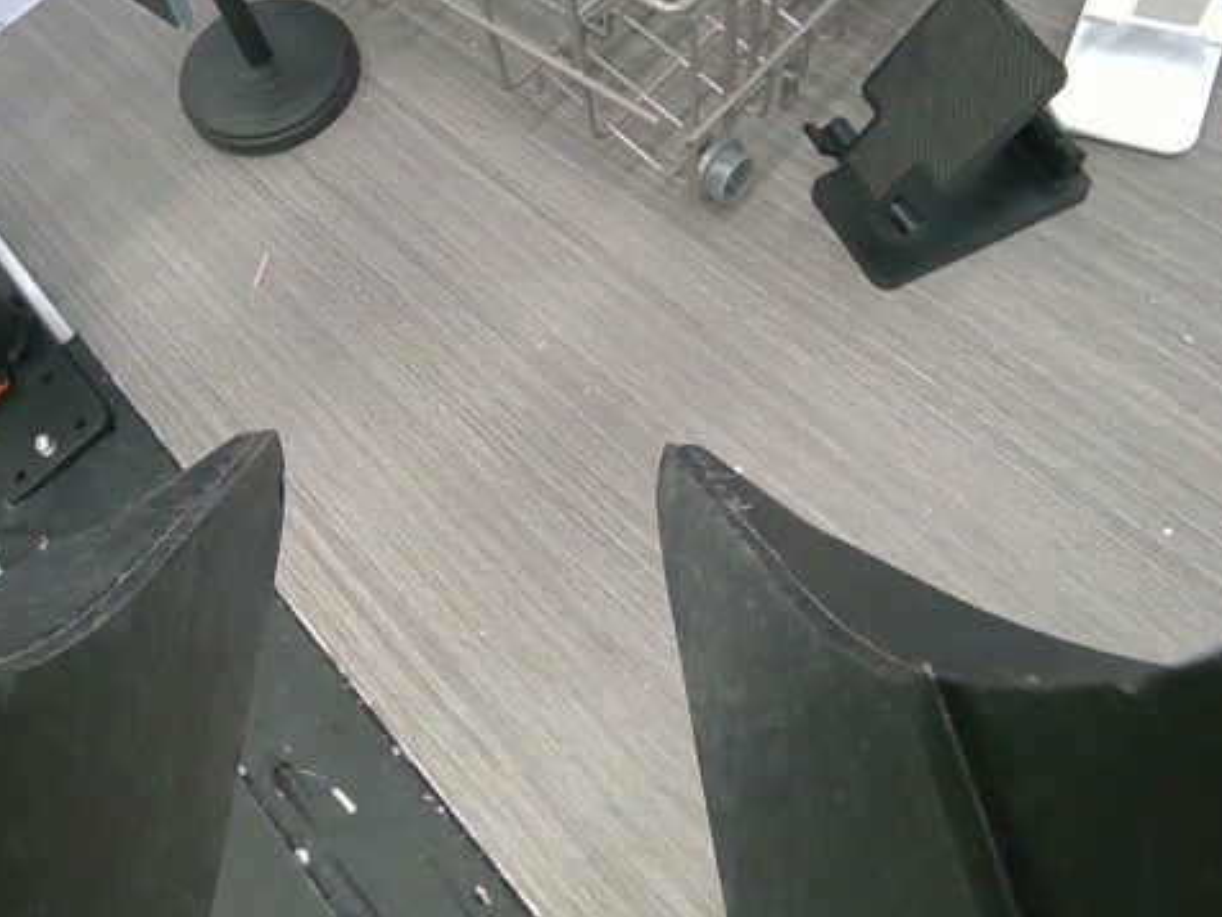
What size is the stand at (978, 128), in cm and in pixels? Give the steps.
Real span ≈ 12.8 cm
Edges: (853, 252), (1054, 54)
Span in pixels = √((1054 − 853)² + (252 − 54)²) = 282 px
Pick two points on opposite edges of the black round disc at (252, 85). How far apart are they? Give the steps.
Real span ≈ 10.8 cm
Edges: (190, 117), (351, 36)
Span in pixels = √((351 − 190)² + (117 − 36)²) = 180 px
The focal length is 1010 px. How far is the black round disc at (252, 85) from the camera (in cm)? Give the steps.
Depth = focal length × real span / span in pixels = 1010 × 10.8 / 180 = 60.6 cm
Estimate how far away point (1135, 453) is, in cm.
42.1
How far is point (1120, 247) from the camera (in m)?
0.462
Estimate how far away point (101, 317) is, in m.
0.568
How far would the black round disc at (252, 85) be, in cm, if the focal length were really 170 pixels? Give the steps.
Depth = focal length × real span / span in pixels = 170 × 10.8 / 180 = 10.2 cm
